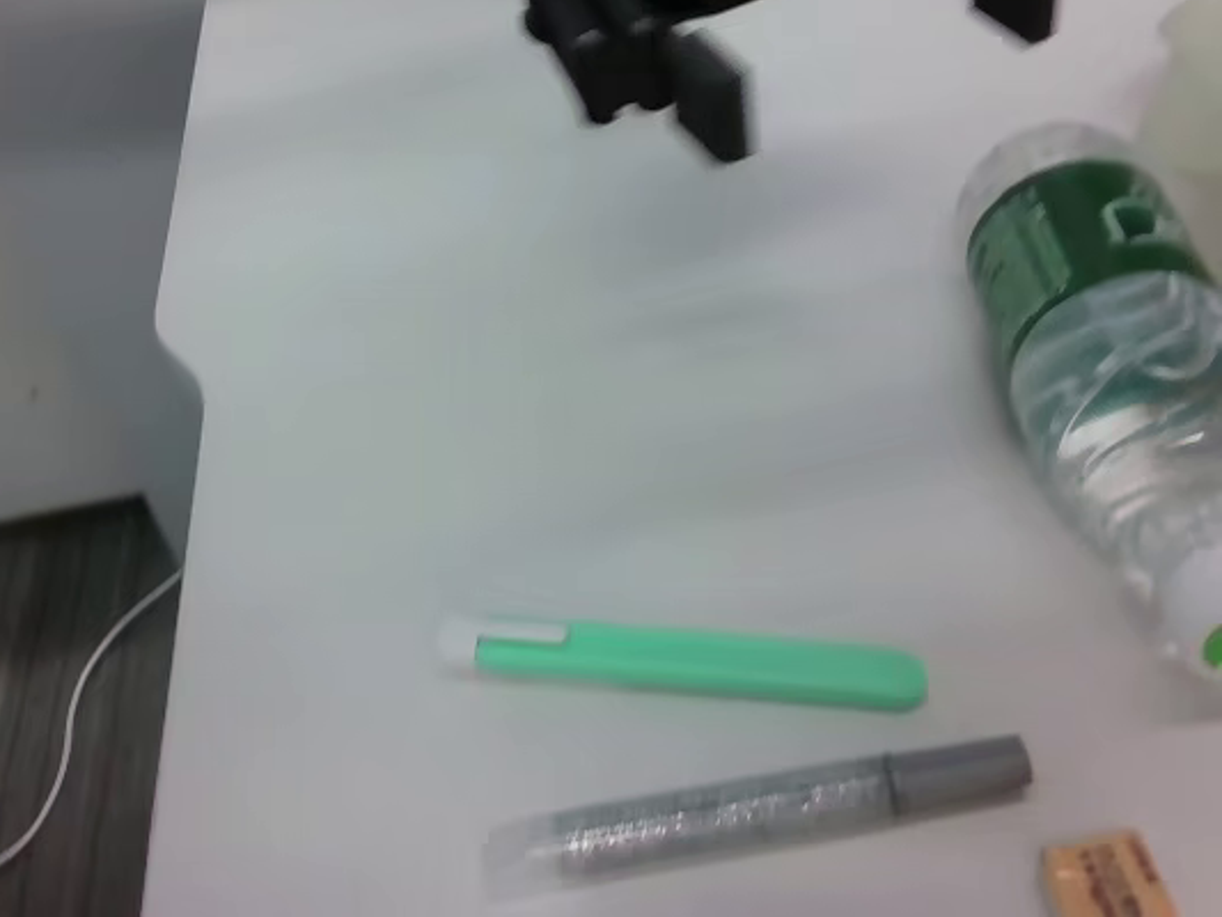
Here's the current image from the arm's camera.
camera range to the tan eraser: 30 centimetres.
the grey glue stick length: 13 centimetres.
est. distance the green art knife seen at x=695, y=665 to the grey glue stick seen at x=764, y=812: 5 centimetres.
